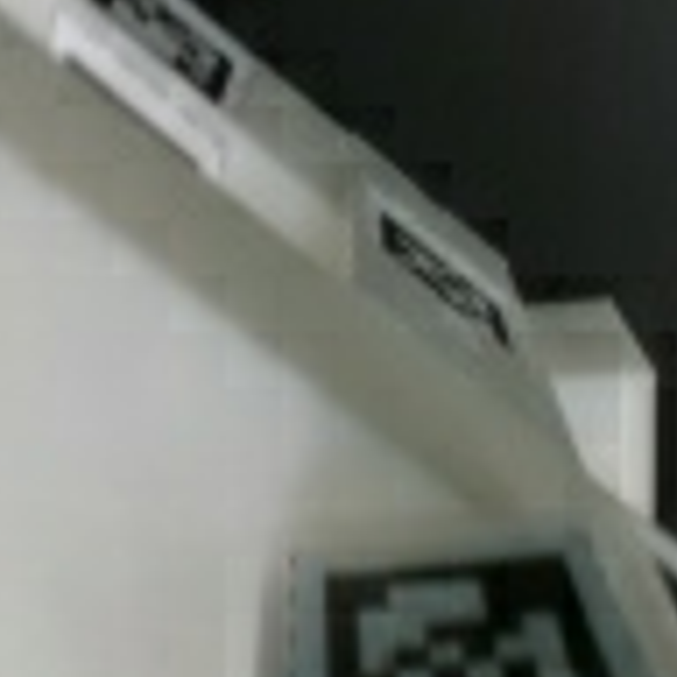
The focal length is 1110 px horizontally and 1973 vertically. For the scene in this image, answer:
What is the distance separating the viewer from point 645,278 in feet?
0.642

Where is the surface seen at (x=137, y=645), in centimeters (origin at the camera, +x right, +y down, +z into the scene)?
(-1.7, 1.5, 9.7)

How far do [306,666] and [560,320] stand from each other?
0.124 metres

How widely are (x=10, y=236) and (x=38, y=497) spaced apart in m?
0.013

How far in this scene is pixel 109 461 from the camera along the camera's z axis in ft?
0.313

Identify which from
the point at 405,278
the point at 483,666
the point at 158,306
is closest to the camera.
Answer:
the point at 483,666

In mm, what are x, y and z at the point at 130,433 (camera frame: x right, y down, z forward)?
(-18, 5, 95)

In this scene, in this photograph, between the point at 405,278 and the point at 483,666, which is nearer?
the point at 483,666

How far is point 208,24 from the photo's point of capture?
0.618ft

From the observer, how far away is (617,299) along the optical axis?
0.643ft

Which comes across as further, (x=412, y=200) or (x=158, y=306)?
(x=412, y=200)

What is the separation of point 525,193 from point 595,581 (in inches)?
4.67

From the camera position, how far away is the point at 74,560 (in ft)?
0.317

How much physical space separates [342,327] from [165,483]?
0.071 feet

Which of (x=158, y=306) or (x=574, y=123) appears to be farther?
(x=574, y=123)

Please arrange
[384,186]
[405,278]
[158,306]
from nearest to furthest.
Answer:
[158,306] → [405,278] → [384,186]

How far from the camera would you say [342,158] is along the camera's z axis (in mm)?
181

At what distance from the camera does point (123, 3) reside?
0.171 meters

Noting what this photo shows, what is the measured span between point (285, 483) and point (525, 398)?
5.2cm

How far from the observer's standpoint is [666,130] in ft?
0.631

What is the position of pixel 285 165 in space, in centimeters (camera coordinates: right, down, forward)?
(-0.8, -1.4, 16.4)

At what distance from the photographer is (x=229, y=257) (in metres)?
0.105
